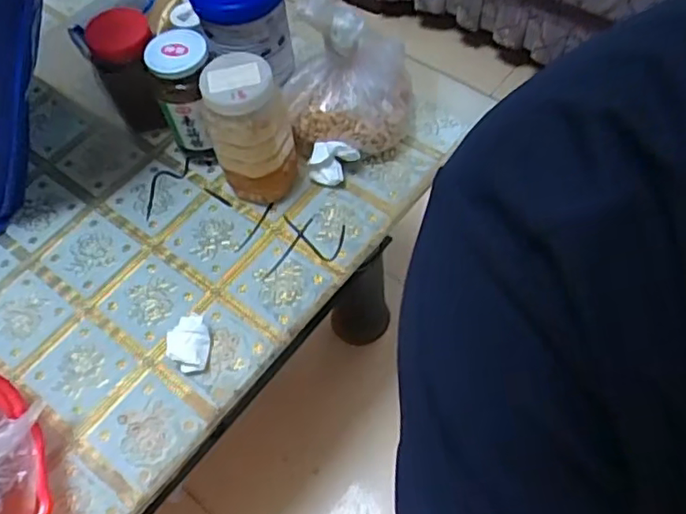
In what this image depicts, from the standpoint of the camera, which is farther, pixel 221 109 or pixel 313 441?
pixel 313 441

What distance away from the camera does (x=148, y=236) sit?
70.3cm

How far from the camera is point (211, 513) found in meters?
0.95

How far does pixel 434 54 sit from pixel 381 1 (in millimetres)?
184

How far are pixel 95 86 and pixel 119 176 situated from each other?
0.21 m

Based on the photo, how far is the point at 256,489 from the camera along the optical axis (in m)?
0.98

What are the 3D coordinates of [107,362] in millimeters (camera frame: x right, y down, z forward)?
(-242, 108, 621)

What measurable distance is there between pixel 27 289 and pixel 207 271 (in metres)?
0.20

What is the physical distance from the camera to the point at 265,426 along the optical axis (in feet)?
3.32

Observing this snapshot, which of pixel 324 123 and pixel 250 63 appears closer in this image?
pixel 250 63

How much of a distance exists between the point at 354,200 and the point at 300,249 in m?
0.09

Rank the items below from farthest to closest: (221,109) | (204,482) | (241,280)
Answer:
(204,482) → (241,280) → (221,109)

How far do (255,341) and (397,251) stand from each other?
512 mm

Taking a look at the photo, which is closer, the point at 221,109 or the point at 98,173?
the point at 221,109

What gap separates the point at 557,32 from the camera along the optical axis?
1.27m

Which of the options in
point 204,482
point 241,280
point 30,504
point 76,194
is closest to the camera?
point 30,504

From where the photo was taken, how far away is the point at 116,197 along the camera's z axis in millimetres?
734

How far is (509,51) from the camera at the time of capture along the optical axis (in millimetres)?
1371

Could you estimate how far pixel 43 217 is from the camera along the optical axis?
72.8 centimetres

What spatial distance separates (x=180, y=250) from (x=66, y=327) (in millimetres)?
144

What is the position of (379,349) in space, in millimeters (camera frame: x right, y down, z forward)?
(67, 168, 1095)

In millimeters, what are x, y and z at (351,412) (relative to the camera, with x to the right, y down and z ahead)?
(15, 276, 1069)

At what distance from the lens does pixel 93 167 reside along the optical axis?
765mm
